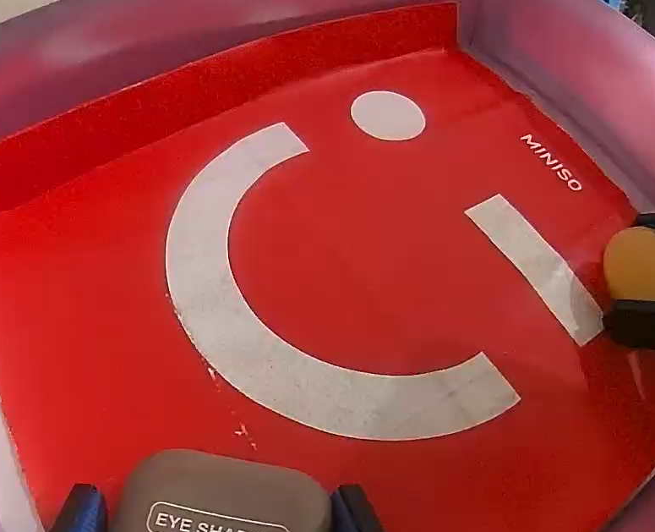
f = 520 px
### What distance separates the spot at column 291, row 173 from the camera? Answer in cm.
19.4 cm from the camera.

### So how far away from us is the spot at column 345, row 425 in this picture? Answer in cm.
Depth: 13.6 cm.

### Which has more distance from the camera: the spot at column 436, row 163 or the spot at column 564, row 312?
It's the spot at column 436, row 163.

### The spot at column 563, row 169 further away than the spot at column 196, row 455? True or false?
true

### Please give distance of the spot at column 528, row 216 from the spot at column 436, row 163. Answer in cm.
Straight line: 4.2 cm.

